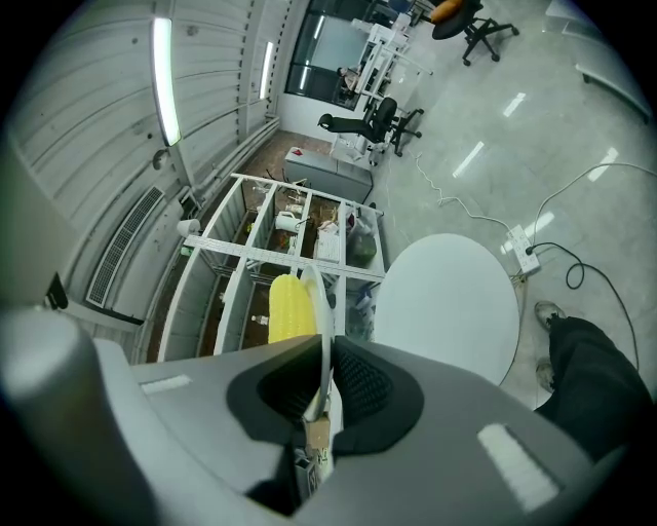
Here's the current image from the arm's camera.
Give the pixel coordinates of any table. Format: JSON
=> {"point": [448, 304]}
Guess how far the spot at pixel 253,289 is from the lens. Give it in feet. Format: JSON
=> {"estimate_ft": 5.2}
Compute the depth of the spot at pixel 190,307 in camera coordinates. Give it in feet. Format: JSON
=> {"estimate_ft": 3.4}
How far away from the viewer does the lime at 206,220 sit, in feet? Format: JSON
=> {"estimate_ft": null}
